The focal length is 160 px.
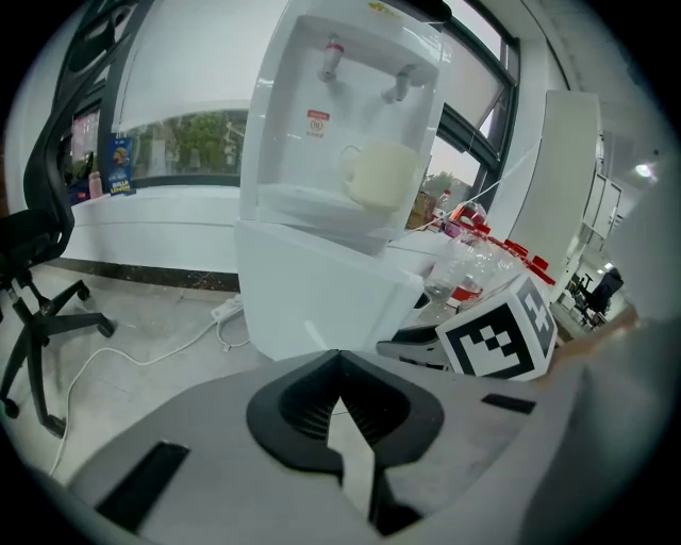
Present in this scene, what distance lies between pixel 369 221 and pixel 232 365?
51.1cm

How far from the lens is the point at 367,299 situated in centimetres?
20.3

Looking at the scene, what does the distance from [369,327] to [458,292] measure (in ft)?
1.941

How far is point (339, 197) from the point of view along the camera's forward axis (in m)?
0.228

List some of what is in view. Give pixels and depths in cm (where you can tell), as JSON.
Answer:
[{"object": "white water dispenser", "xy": [341, 182]}, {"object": "cream cup", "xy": [382, 176], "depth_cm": 18.9}, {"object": "power strip", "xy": [226, 312], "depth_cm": 47.8}]

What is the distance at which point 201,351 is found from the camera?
0.364 m

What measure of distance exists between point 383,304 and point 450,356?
0.341 ft

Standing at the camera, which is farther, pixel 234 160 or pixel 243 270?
pixel 234 160

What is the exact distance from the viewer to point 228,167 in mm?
636

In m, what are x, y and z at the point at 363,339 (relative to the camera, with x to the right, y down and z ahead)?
(0.035, 0.101, 0.227)

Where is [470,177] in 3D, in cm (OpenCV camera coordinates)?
(108.7, -78.2, 100.2)

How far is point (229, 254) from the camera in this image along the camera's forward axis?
20.46 inches

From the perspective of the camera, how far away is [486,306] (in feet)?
0.273

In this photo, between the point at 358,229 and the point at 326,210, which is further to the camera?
the point at 358,229

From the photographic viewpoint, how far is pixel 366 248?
321 mm

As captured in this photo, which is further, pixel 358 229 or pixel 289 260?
pixel 358 229

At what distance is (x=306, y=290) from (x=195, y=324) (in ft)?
1.670

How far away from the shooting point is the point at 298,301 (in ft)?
0.833
